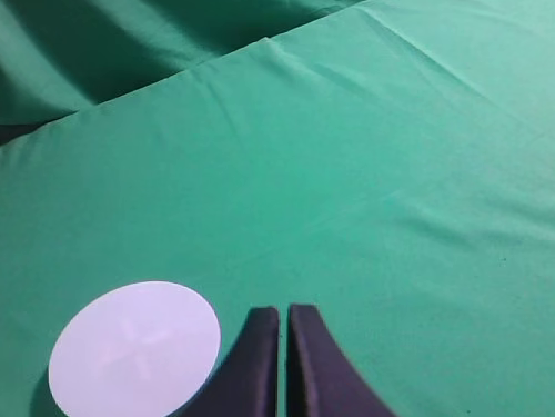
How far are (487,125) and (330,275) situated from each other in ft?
0.677

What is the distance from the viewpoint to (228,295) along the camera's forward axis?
1.346 ft

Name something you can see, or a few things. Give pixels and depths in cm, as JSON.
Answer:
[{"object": "white round plate", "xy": [134, 354], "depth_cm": 38.2}]

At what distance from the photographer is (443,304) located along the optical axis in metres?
0.360

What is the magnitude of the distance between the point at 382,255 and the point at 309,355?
0.317m

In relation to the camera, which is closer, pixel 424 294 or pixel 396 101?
pixel 424 294

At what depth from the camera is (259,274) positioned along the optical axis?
0.417 meters

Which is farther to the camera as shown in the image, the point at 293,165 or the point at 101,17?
the point at 101,17

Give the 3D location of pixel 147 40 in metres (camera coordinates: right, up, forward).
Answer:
(-0.166, 0.213, 0.694)

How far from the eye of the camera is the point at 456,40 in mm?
597

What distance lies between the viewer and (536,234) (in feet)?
1.253

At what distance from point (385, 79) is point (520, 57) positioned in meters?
0.131

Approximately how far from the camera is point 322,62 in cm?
63.5

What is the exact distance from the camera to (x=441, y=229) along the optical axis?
40.6 cm

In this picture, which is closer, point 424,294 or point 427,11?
point 424,294

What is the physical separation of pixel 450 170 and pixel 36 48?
504mm

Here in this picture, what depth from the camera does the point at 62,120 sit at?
68.6 centimetres

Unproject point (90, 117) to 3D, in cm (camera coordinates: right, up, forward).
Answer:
(-23.1, 11.3, 67.6)
